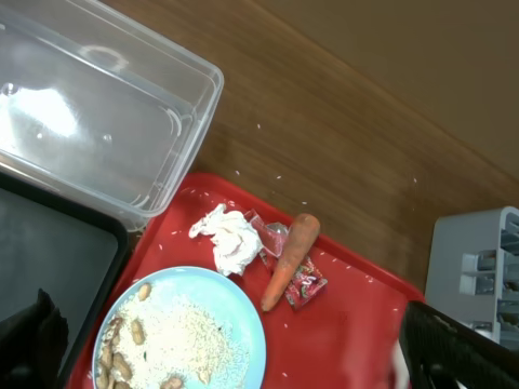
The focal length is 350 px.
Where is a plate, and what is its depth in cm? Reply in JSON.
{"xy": [212, 292], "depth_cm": 40.9}
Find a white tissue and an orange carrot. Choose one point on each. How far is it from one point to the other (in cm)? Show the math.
White tissue: at (236, 239), depth: about 40.9 cm
Orange carrot: at (303, 232), depth: about 43.0 cm
Offset across the image: about 8.2 cm
Depth offset = 43.0 - 40.9 = 2.1 cm
Total distance = sqrt(offset across the image^2 + depth offset^2) = sqrt(8.2^2 + 2.1^2) = 8.5 cm
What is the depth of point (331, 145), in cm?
53.8
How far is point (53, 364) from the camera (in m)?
0.090
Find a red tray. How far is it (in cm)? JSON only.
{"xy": [330, 339], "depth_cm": 44.7}
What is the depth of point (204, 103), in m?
0.394
